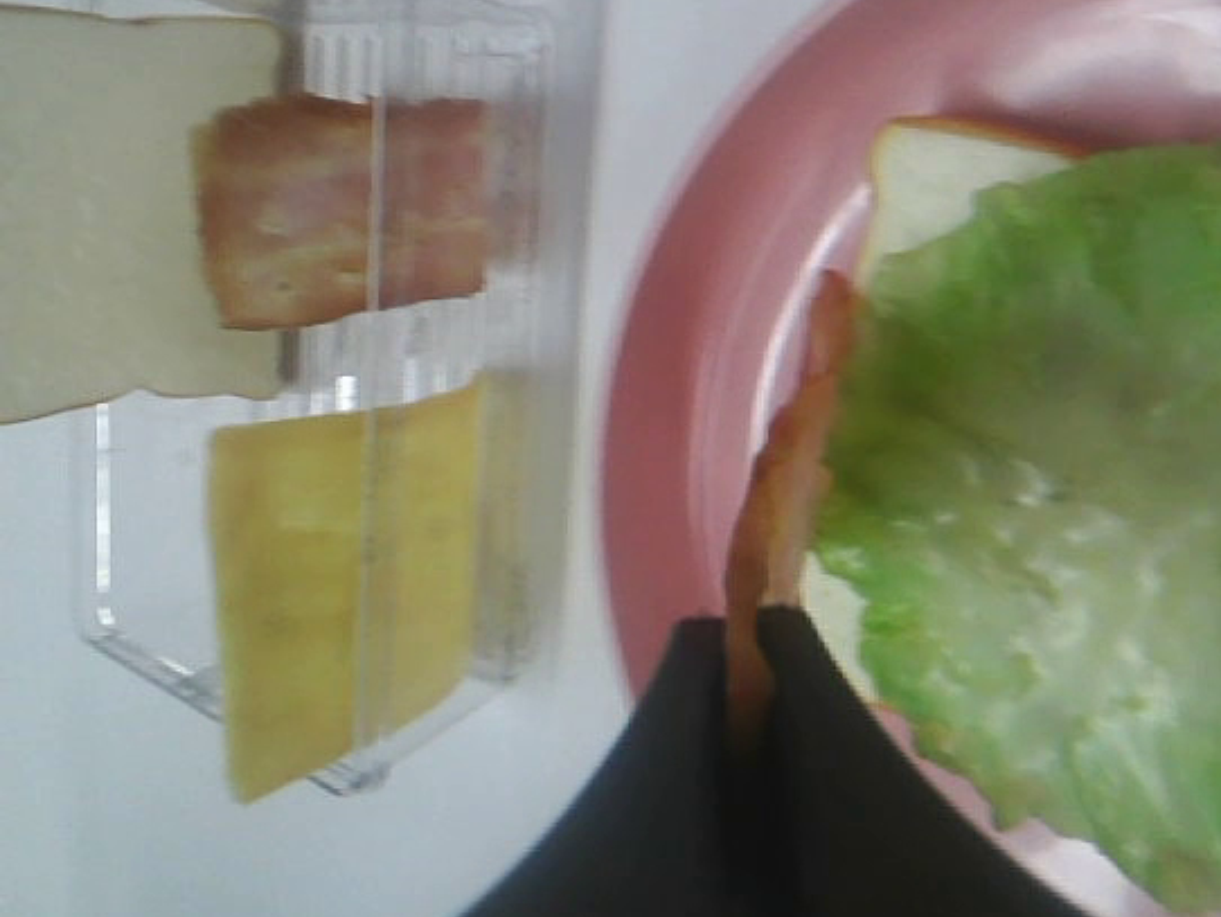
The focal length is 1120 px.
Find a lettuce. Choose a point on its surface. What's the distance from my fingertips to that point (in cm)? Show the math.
Where the fingertips would meet: at (722, 697), depth: about 12.0 cm
Lettuce: at (1127, 582), depth: about 16.9 cm
Forward = object depth - fingertip depth = 16.9 - 12.0 = 4.9 cm
Right of the fingertips: about 6.0 cm
Down from the fingertips: about -0.5 cm
Straight-line distance = sqrt(forward^2 + right^2 + down^2) = sqrt(4.9^2 + 6.0^2 + (-0.5)^2) = 7.8 cm
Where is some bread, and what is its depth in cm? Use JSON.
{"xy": [947, 174], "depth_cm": 18.1}
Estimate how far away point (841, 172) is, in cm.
21.4
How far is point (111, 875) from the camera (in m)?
0.447
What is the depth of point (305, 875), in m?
0.368
